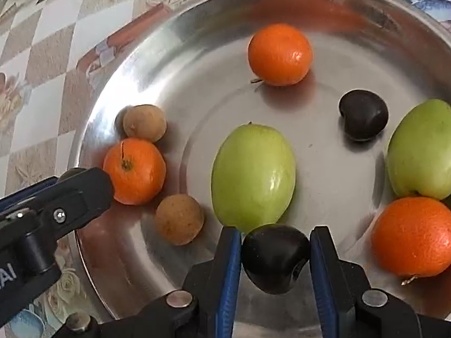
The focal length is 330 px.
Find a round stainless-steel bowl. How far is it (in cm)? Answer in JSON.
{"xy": [187, 63], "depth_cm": 20.6}
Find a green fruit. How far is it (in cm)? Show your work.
Position in the image: (253, 166)
Endpoints: (244, 232), (262, 125)
Apparent size = sqrt((262 - 244)^2 + (232 - 125)^2) = 109 px
Real size: about 4.8 cm
Distance = focal length * real size / apparent size = 330 * 4.8 / 109 = 14.5 cm
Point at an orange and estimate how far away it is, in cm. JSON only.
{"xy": [415, 234], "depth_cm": 12.1}
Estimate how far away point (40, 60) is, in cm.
25.6
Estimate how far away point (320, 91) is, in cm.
19.0
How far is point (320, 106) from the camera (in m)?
0.187
